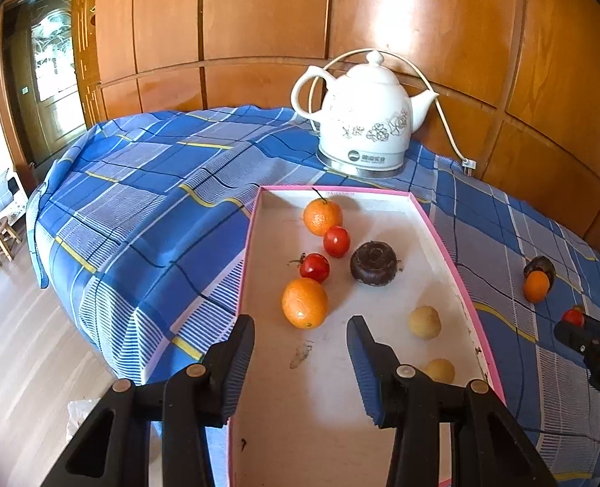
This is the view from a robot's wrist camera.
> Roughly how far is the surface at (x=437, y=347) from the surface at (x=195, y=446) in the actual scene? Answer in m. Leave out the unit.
0.198
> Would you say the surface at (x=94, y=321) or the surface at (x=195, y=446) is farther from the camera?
surface at (x=94, y=321)
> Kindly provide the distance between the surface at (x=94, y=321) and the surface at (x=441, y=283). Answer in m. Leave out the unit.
0.356
